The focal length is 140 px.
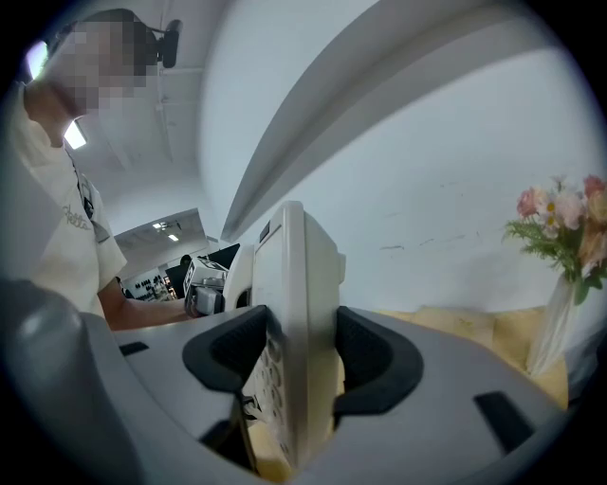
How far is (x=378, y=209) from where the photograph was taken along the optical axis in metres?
0.396

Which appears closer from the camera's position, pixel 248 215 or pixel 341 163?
pixel 341 163

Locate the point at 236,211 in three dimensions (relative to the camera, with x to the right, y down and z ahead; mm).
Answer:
(-608, -260, 1228)

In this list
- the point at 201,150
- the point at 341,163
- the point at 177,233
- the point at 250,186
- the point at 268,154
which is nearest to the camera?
the point at 341,163

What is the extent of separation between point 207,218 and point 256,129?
2476 millimetres

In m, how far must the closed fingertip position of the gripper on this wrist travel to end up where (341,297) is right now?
0.624

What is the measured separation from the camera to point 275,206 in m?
0.848

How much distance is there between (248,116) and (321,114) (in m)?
0.287

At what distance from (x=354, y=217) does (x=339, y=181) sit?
0.135m

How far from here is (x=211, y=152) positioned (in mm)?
1109

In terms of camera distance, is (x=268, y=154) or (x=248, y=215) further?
(x=248, y=215)

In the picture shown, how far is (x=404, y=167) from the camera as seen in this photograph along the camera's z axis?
0.299m

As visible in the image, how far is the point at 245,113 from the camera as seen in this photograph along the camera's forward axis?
18.07 inches

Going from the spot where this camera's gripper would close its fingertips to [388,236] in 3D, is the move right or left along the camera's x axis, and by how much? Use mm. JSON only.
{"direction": "right", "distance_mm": 266}

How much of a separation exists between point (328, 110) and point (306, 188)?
0.310 meters

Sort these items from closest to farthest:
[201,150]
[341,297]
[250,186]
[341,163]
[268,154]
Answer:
[341,163] → [268,154] → [341,297] → [250,186] → [201,150]

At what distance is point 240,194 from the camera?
878 mm

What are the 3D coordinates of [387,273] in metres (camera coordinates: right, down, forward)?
(0.284, 0.112, 0.437)

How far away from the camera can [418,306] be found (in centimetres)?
36.9

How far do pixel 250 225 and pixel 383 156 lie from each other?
1.223 m

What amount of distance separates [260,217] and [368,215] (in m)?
0.846

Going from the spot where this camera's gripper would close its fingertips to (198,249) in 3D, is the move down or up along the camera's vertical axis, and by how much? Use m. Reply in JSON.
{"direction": "down", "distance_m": 0.424}

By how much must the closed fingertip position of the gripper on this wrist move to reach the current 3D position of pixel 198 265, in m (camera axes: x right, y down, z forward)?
(-0.188, -0.005, 0.125)

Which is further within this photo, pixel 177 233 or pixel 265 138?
pixel 177 233

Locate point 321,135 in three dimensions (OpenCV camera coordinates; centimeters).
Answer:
(6.7, -37.0, 44.1)

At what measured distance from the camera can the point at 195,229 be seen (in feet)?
20.599

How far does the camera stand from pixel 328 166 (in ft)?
1.557
